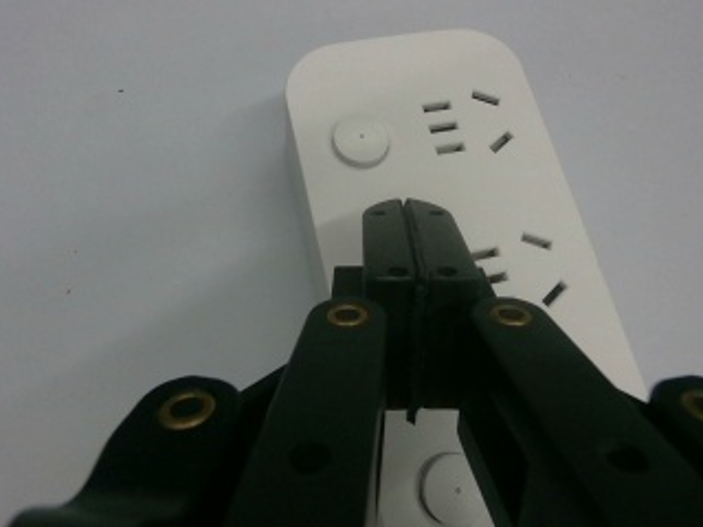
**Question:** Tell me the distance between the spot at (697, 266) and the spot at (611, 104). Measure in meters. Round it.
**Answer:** ~0.07m

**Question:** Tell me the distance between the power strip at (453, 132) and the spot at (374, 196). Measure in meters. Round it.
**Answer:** ~0.03m

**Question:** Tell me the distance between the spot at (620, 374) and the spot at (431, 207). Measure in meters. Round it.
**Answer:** ~0.06m

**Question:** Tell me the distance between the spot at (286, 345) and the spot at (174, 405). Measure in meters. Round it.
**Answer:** ~0.07m

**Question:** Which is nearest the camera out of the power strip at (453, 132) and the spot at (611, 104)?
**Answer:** The nearer one is the power strip at (453, 132).

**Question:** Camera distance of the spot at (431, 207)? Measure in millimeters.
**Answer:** About 103mm from the camera.

